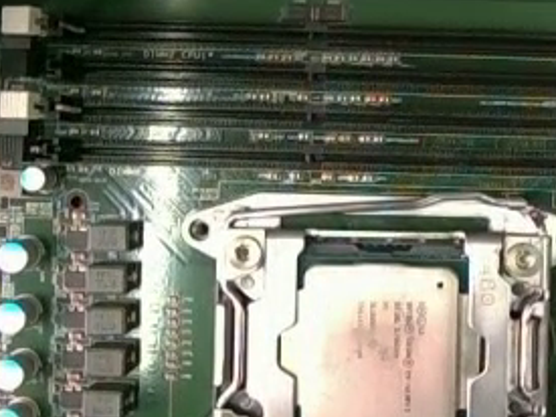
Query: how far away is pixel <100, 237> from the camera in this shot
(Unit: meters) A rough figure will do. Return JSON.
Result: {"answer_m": 0.21}
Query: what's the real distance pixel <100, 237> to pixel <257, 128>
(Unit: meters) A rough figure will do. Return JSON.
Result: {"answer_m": 0.05}
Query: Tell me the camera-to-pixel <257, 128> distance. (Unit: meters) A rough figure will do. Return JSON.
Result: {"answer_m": 0.21}
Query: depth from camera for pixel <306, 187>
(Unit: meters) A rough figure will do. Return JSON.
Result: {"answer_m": 0.21}
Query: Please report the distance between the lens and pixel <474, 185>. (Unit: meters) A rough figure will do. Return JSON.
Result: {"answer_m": 0.20}
